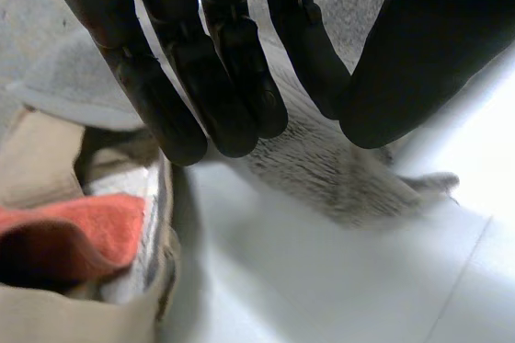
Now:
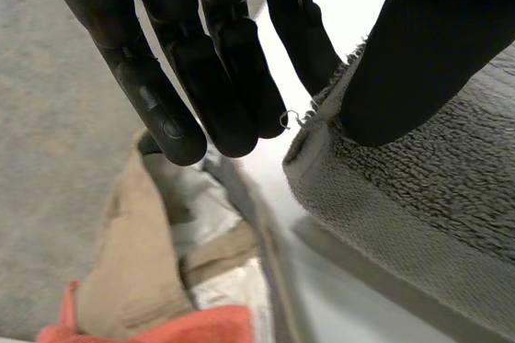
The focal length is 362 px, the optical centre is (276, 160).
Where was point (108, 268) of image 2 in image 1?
[3, 161]
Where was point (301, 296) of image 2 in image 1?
[194, 181]
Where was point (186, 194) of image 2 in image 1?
hidden
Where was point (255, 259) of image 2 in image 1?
[159, 161]
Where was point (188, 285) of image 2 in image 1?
[87, 180]
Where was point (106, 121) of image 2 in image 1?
[33, 43]
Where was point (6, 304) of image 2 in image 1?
out of view
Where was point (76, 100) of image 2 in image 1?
[1, 12]
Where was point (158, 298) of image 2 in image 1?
[50, 183]
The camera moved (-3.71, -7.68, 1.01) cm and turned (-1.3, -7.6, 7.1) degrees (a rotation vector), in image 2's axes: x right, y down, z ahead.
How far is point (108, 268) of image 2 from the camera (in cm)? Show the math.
In image 1: (3, 161)
Lens distortion: small
Corrected for the turn = (3, 161) rotated by (1.3, 7.6, -7.1) degrees = (73, 181)
Disparity in y = 181 - 268 = -87 px
Pixels from centre = 181 - 160 = 21 px
Depth = (focal length * move down - pixels from centre * move ahead) / disparity = (362 * (-7.68) - 21 * 1.01) / (-87) = (-2780.16 - 21.21) / (-87) = -2801.37 / (-87) = 32.2 cm
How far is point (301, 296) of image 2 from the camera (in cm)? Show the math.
In image 1: (194, 181)
Lens distortion: small
Corrected for the turn = (194, 181) rotated by (1.3, 7.6, -7.1) degrees = (246, 179)
Disparity in y = 179 - 296 = -117 px
Pixels from centre = 179 - 160 = 19 px
Depth = (focal length * move down - pixels from centre * move ahead) / disparity = (362 * (-7.68) - 19 * 1.01) / (-117) = (-2780.16 - 19.19) / (-117) = -2799.35 / (-117) = 23.9 cm
